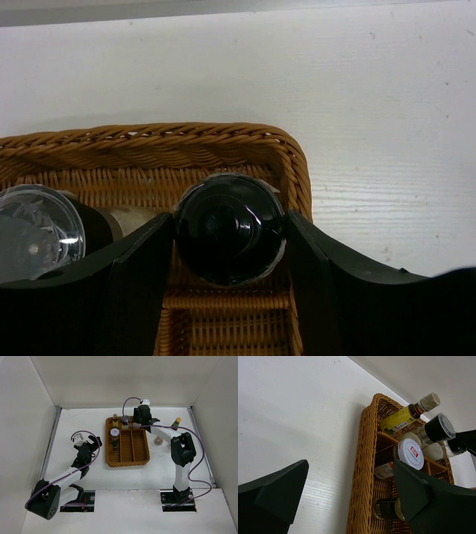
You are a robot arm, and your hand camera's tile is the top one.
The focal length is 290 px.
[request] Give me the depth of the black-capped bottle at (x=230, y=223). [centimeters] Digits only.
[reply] 12.9
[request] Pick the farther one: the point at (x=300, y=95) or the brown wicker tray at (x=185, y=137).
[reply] point at (x=300, y=95)
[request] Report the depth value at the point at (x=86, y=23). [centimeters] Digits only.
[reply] 31.9
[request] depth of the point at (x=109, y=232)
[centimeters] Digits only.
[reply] 16.4
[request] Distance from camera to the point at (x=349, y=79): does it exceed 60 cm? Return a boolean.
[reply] False
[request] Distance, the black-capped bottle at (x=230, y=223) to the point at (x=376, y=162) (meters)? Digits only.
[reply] 0.190
